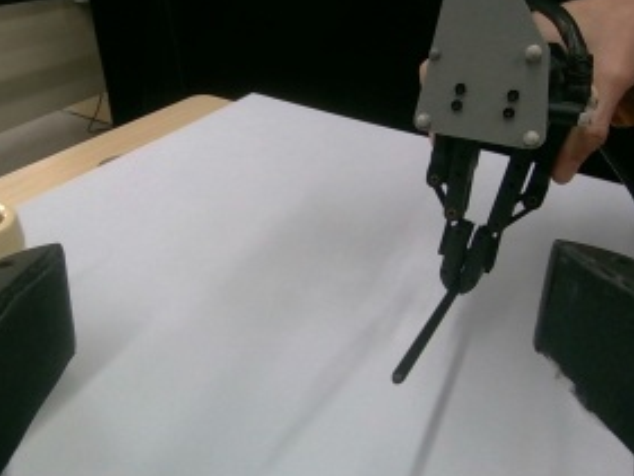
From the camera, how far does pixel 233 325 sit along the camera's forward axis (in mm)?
336

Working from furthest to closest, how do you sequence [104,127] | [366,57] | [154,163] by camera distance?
[104,127], [366,57], [154,163]

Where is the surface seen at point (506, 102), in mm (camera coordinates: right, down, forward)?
(78, -57, 213)

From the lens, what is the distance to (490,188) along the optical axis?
52.3 cm

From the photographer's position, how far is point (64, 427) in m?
0.258

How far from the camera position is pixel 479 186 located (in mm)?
527

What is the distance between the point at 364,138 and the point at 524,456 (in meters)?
0.406

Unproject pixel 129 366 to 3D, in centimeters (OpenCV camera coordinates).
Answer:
(-11.8, 8.1, 29.7)

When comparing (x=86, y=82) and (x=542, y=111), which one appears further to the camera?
(x=86, y=82)

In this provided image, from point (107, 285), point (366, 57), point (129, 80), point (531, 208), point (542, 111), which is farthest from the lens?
point (129, 80)

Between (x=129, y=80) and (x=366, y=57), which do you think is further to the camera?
(x=129, y=80)

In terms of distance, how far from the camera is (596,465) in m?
0.282

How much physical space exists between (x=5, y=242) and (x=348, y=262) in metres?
0.255

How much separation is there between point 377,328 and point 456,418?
0.256 feet

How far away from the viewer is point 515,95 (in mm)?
210

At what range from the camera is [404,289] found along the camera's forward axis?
386 mm

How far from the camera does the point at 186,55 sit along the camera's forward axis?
1447 millimetres

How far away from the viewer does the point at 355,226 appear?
1.477 ft

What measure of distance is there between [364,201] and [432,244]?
0.271 feet

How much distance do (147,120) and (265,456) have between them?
1.720 feet

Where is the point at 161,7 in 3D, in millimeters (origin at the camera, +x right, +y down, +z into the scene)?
(-455, -673, 1365)

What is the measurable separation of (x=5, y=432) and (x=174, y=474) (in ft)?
0.680

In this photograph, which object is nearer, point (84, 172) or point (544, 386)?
point (544, 386)
